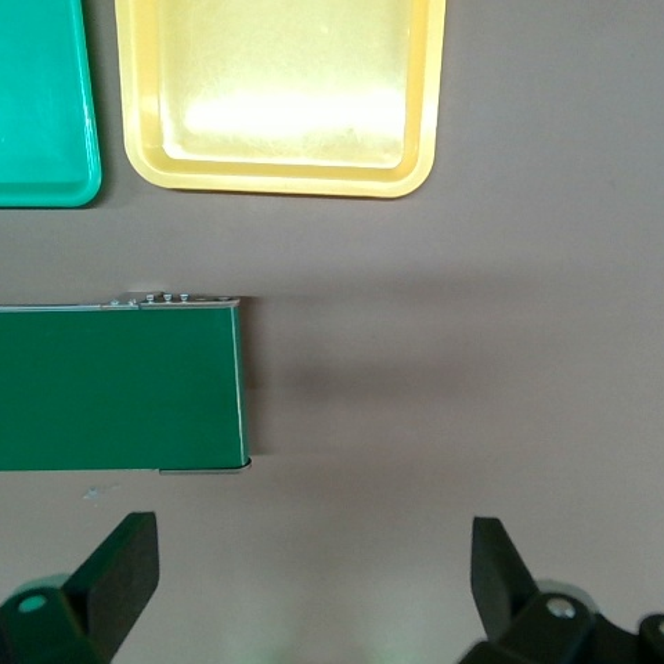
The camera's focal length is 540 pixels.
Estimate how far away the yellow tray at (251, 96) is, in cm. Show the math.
Real size ≈ 26.4 cm
Edges: (122, 98), (437, 98)
Size in the image = 437 − 122 = 315 px
Depth = focal length × real size ÷ size in the image = 540 × 26.4 ÷ 315 = 45.3 cm
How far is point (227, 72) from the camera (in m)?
0.463
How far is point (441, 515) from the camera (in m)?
0.583
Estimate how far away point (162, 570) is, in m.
0.598
